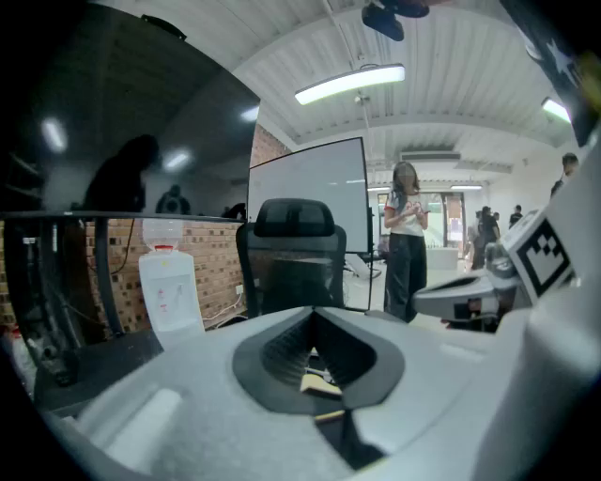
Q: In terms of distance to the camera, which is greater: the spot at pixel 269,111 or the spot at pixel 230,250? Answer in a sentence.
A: My answer is the spot at pixel 269,111.
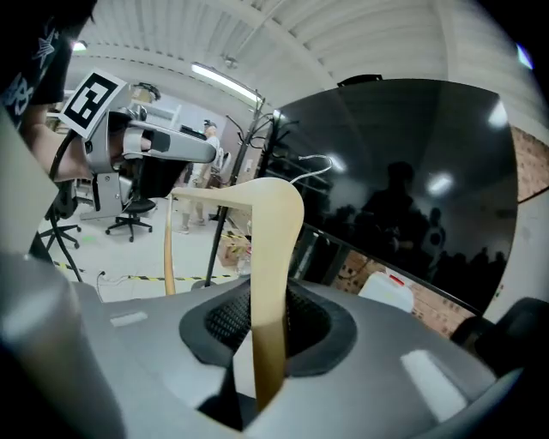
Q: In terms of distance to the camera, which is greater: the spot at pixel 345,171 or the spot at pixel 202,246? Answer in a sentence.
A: My answer is the spot at pixel 202,246.
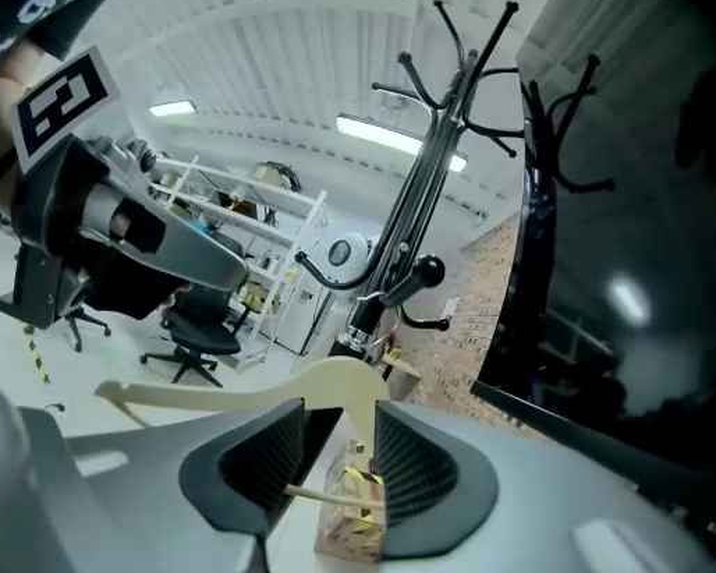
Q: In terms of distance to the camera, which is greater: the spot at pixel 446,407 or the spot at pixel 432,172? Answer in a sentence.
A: My answer is the spot at pixel 446,407.
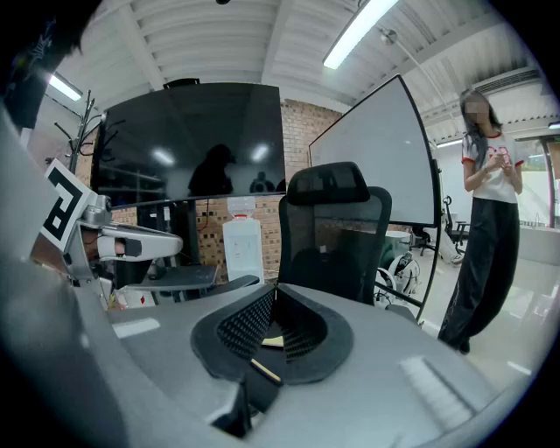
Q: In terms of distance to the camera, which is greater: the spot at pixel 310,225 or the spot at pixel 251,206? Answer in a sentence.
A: My answer is the spot at pixel 251,206.
